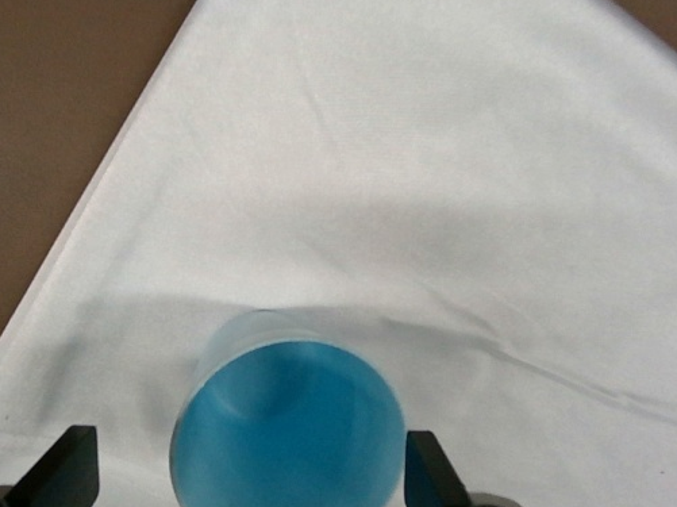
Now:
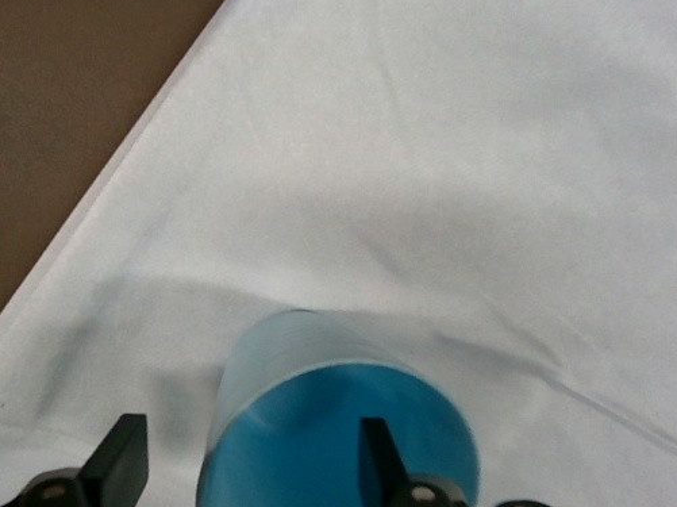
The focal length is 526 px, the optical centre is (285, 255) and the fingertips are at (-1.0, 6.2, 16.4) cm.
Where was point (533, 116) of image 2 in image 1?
[445, 122]
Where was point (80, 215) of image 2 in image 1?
[59, 247]
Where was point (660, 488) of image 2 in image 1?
[607, 439]
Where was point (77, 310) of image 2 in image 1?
[64, 328]
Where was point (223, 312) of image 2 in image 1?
[193, 319]
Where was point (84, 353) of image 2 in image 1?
[74, 366]
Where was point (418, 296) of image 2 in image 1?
[364, 288]
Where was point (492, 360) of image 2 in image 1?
[437, 338]
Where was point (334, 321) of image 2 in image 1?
[291, 317]
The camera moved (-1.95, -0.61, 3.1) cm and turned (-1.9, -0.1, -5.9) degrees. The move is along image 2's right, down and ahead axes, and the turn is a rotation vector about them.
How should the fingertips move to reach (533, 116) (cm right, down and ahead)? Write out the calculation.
Match in image 1: (445, 122)
Lens distortion: small
Without the rotation = (445, 122) rotated by (1.9, 0.1, 5.9) degrees = (461, 121)
Parallax in x = 461 - 533 = -72 px
Pixels from centre = 461 - 285 = 176 px
Depth = (focal length * move right - pixels from centre * move ahead) / parallax = (526 * (-1.95) - 176 * 3.1) / (-72) = (-1025.7 - 545.6) / (-72) = -1571.3 / (-72) = 21.8 cm
Right of the camera = (x - centre x) * depth / focal length = (533 - 285) * 21.8 / 526 = 10.3 cm
Down from the camera = (y - centre y) * depth / focal length = (116 - 255) * 21.8 / 526 = -5.8 cm
From the fingertips = (right, down, depth) - fingertips = (10.3, -5.8, 21.8) - (-1.0, 6.2, 16.4) = (11.3, -12.0, 5.4) cm
Would the fingertips close on that exact spot? no
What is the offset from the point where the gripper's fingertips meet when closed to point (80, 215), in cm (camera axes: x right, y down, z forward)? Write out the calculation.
Match in image 1: (59, 247)
Lens distortion: small, but the parallax is too slight for a reliable depth
Estimated depth ~ 19.7 cm
Right of the camera = (x - centre x) * depth / focal length = (80 - 285) * 19.7 / 526 = -7.7 cm
Down from the camera = (y - centre y) * depth / focal length = (215 - 255) * 19.7 / 526 = -1.5 cm
From the fingertips = (right, down, depth) - fingertips = (-7.7, -1.5, 19.7) - (-1.0, 6.2, 16.4) = (-6.7, -7.7, 3.3) cm
Would the fingertips close on that exact spot? no
